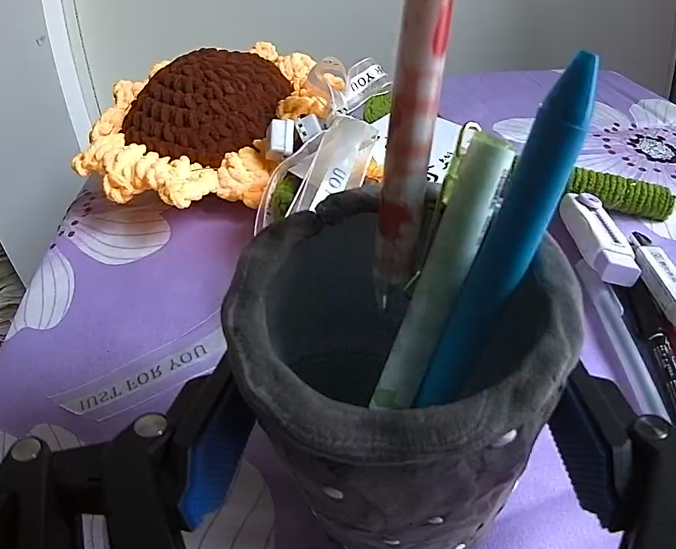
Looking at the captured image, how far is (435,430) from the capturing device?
6.4 cm

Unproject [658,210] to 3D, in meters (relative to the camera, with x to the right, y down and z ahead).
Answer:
(0.191, -0.034, 0.228)

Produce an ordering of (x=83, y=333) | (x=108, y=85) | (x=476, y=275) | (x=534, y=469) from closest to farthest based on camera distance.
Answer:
(x=476, y=275) → (x=534, y=469) → (x=83, y=333) → (x=108, y=85)

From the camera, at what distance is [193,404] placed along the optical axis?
0.09m

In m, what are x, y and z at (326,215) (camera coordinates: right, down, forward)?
(-0.003, -0.013, 0.105)

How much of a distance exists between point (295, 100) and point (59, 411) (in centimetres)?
23.1

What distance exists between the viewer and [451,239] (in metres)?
0.09

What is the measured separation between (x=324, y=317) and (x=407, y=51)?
6.5 cm

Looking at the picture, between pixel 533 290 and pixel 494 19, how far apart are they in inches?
26.37

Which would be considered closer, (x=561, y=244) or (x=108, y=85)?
(x=561, y=244)

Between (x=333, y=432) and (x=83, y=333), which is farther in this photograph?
(x=83, y=333)

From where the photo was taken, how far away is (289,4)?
1.801 ft

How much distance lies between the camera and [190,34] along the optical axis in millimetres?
554

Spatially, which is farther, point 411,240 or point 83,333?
point 83,333

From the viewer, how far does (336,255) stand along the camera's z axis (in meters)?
0.11

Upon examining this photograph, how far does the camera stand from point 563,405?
89 mm

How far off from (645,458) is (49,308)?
28.5 centimetres

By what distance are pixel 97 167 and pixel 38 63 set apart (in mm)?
379

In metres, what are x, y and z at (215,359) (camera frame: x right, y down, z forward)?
(-0.056, 0.039, 0.203)

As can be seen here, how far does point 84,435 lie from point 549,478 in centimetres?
18.5

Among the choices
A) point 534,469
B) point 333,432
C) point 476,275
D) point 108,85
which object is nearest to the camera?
point 333,432

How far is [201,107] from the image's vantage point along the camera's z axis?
273mm

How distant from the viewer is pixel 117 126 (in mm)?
310
